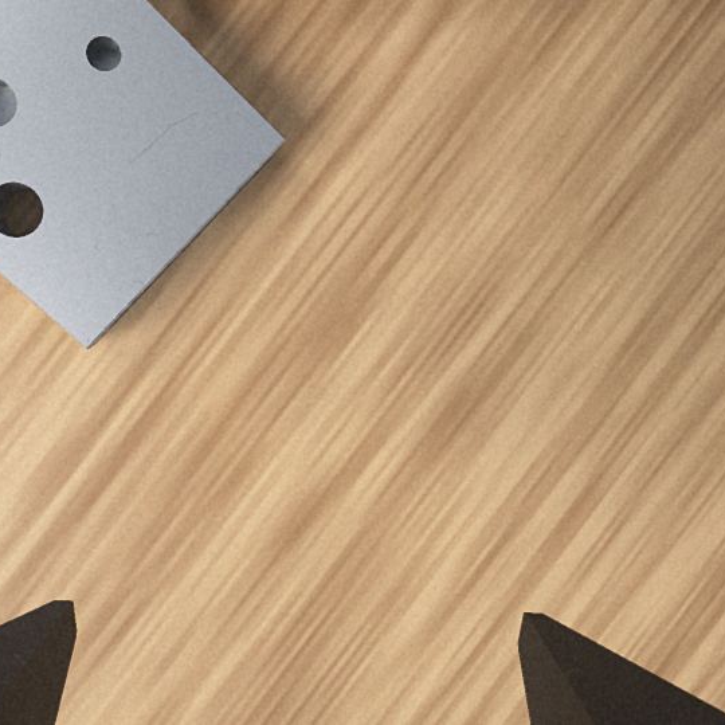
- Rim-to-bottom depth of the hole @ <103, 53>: 1.0 cm
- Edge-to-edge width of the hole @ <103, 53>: 0.7 cm
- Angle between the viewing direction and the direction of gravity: 13°
